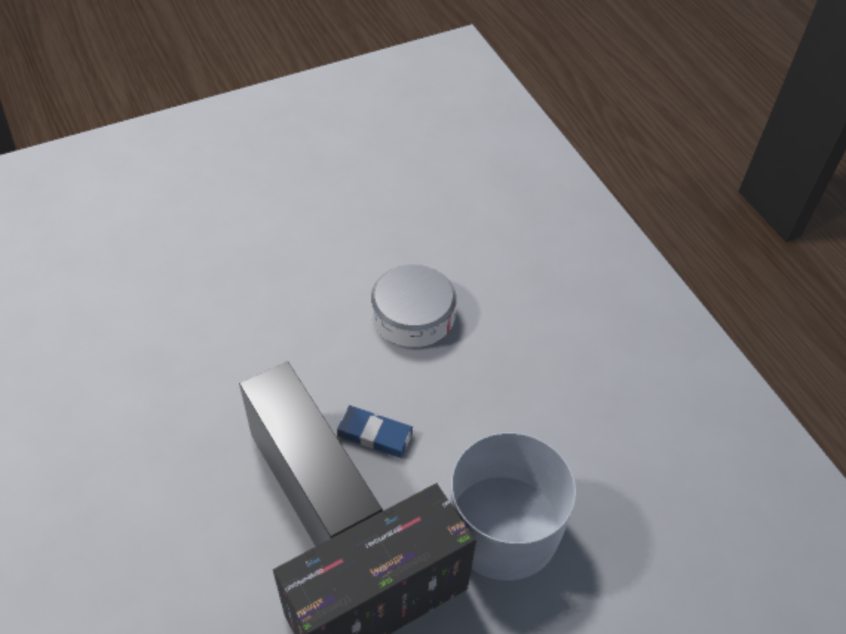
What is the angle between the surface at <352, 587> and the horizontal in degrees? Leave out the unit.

0

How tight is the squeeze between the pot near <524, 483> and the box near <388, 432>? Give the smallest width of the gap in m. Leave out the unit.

0.064

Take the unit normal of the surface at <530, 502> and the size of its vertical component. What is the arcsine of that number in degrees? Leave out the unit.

90

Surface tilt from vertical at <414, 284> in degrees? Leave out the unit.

90

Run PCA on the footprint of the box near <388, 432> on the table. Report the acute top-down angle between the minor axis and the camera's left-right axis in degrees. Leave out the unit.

71

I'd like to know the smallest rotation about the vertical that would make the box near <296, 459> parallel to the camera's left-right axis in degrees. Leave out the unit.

59

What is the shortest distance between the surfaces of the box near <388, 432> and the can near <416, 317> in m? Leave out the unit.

0.087

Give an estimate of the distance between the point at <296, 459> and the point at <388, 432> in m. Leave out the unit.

0.127

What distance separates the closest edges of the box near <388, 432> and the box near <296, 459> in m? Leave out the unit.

0.022

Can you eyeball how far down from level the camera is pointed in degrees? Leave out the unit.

52

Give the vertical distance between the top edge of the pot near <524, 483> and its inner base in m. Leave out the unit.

0.074

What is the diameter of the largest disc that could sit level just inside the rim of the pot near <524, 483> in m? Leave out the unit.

0.098

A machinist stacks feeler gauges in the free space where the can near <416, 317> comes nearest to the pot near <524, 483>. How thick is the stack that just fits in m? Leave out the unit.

0.154

